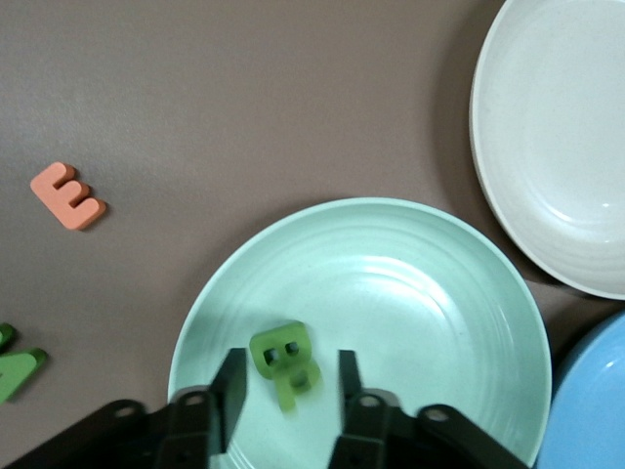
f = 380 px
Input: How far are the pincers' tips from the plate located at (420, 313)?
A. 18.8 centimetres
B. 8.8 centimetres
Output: B. 8.8 centimetres
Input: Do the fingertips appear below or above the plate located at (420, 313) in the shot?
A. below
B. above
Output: A. below
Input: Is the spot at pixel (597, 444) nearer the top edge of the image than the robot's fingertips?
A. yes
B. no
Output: B. no
